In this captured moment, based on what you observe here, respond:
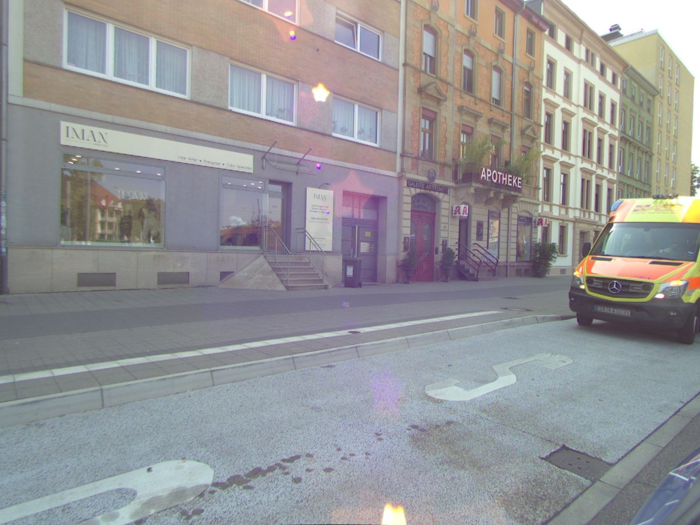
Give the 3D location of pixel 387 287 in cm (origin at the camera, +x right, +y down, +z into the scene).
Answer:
(134, 86, 1550)

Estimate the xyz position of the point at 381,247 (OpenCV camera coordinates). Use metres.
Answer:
(1.36, -0.63, 18.73)

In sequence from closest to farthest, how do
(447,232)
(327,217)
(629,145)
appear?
(327,217)
(447,232)
(629,145)

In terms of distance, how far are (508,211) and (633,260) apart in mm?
17497

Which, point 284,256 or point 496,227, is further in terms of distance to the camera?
point 496,227

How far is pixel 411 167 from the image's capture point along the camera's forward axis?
749 inches

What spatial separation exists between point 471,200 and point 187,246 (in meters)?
14.9

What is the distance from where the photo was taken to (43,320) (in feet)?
23.2

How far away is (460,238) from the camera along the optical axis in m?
23.1

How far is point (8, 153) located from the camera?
32.5 feet

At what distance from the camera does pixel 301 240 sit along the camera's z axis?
15.4 m

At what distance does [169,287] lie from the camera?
40.2ft

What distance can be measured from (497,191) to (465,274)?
14.8 feet

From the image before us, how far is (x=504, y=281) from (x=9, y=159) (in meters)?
18.3

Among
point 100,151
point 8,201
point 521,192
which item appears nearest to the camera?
point 8,201

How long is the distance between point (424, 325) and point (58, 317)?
6206 mm

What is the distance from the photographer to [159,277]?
1229 centimetres

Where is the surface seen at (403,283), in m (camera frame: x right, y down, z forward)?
(2.17, 0.83, 17.76)

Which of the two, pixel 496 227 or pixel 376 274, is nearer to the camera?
pixel 376 274

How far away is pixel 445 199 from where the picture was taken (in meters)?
20.7

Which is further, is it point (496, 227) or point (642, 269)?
point (496, 227)

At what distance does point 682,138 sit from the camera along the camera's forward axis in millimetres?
48918

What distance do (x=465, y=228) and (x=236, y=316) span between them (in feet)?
56.3
